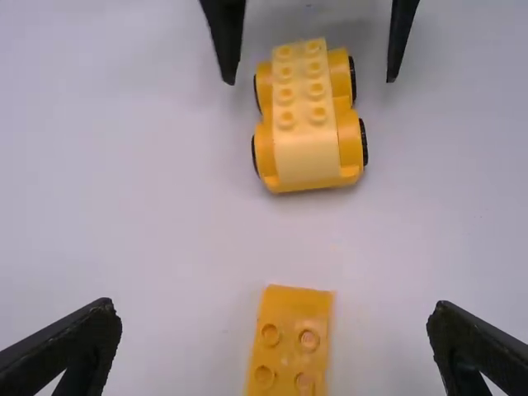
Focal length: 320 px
**Check whether the yellow studded block @ (289,363) sits less than 0.11 meters away from the jaw tips.
a. No
b. Yes**
b.

